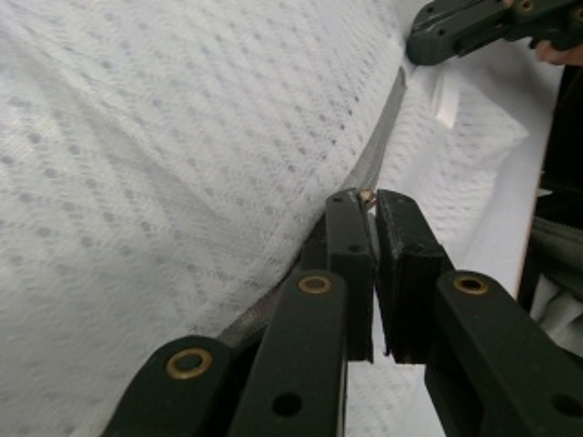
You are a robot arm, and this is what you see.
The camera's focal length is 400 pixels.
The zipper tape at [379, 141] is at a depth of 0.164 metres.
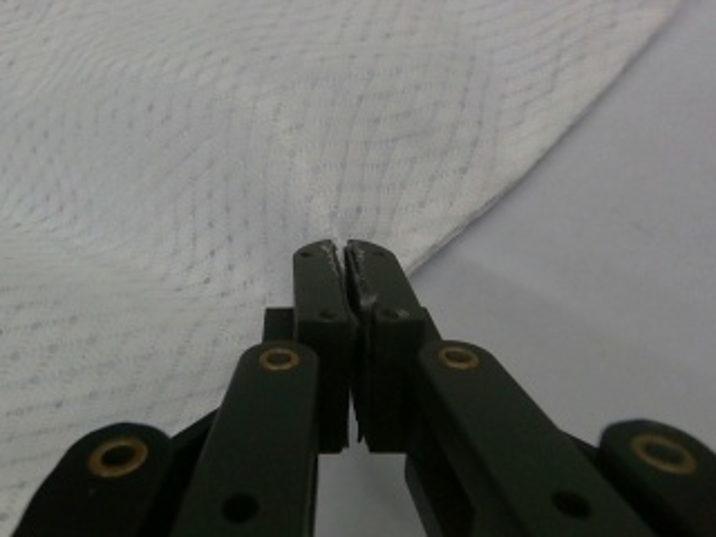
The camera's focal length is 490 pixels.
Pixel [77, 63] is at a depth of 0.161 metres.
